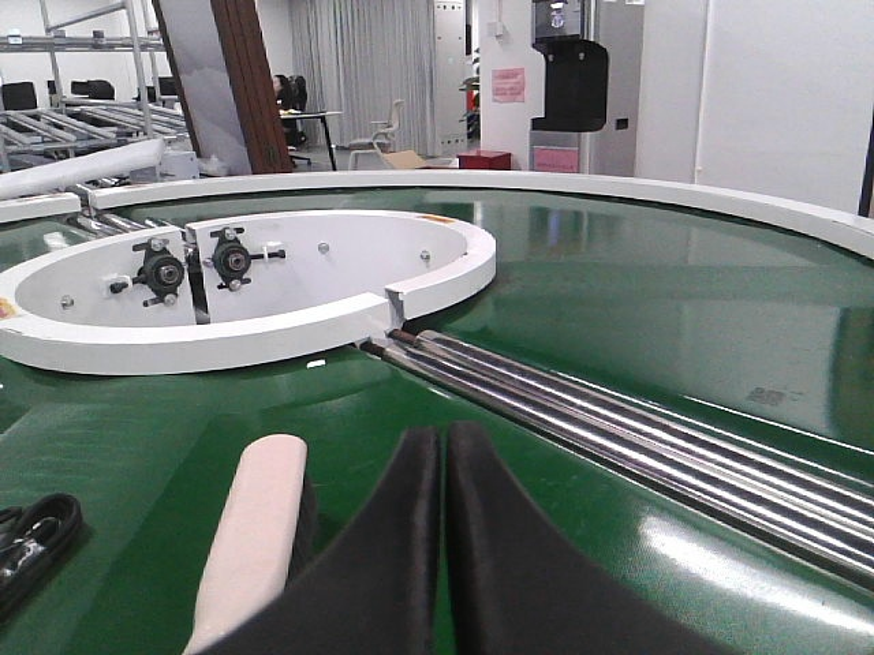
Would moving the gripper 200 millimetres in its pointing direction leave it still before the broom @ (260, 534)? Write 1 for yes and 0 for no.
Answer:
0
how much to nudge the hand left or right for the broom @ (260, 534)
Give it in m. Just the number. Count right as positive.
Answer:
-0.081
